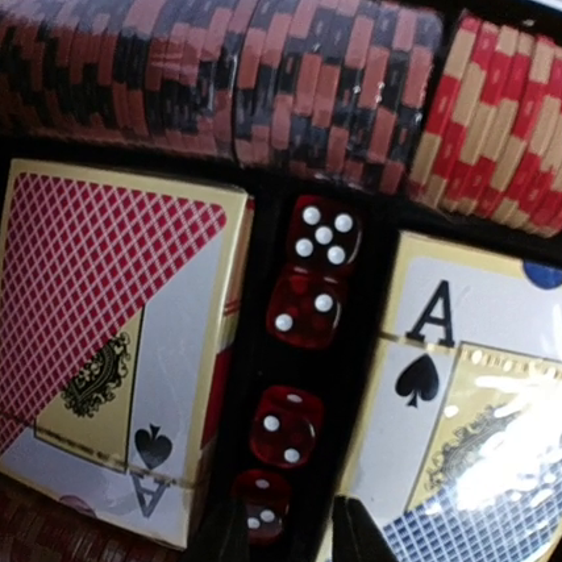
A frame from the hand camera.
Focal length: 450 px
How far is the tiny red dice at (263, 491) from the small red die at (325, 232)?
around 6.6 centimetres
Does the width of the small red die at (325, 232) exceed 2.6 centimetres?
no
